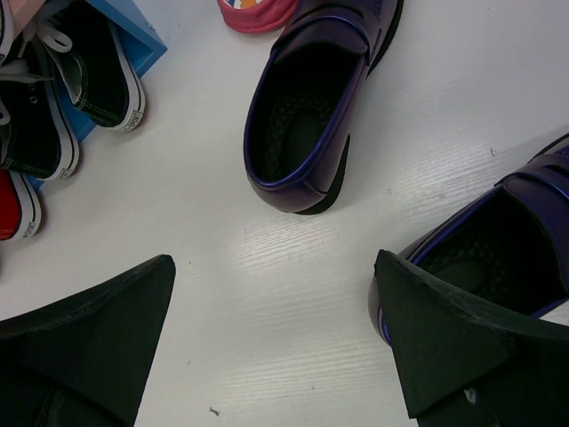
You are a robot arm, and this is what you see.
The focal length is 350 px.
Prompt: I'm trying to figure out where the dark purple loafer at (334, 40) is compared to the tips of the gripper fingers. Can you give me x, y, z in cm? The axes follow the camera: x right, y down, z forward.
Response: [3.9, -14.3, 9.7]

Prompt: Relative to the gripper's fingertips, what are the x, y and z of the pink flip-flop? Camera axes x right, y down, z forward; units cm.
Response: [-3.0, -21.8, 19.6]

